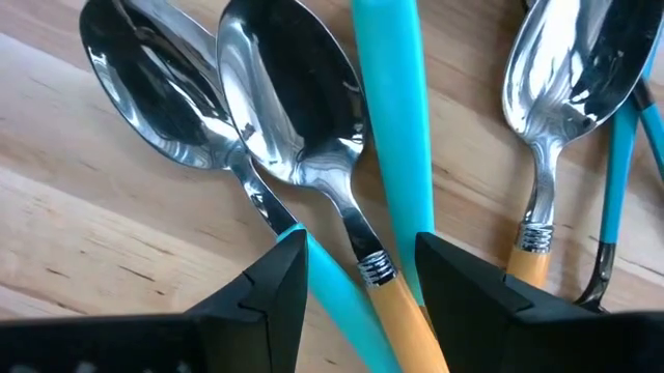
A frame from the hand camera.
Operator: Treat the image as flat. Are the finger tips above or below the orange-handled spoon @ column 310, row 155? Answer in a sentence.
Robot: The finger tips appear below the orange-handled spoon @ column 310, row 155 in the image.
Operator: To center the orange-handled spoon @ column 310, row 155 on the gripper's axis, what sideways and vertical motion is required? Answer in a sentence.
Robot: The alignment correction needed for the orange-handled spoon @ column 310, row 155 in the tool frame is 1.9 cm to the left and 2.7 cm up.
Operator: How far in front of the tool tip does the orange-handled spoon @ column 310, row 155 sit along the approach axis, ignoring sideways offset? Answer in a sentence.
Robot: The approach-axis offset between the TCP and the orange-handled spoon @ column 310, row 155 is 0.9 cm.
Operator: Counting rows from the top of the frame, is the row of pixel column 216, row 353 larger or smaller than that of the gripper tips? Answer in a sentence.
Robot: The row number is larger for pixel column 216, row 353.
